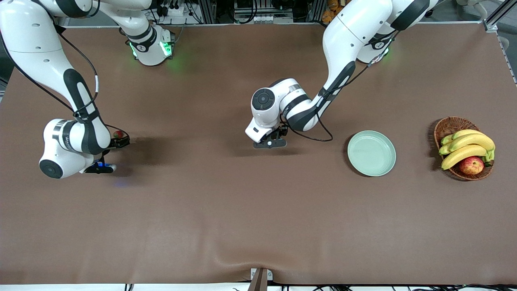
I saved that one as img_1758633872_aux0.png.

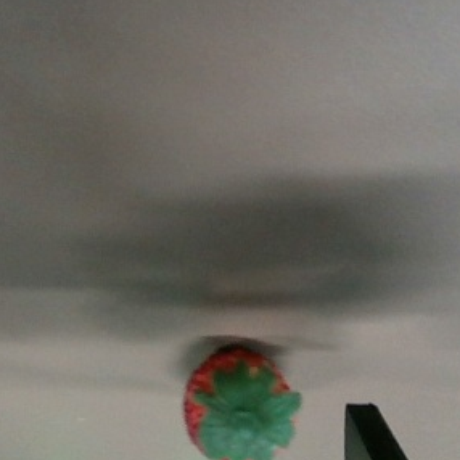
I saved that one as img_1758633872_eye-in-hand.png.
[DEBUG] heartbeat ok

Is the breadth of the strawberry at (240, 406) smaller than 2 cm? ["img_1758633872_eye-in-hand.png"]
no
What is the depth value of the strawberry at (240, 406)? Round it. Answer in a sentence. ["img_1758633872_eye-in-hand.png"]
The camera is 16 cm from the strawberry at (240, 406).
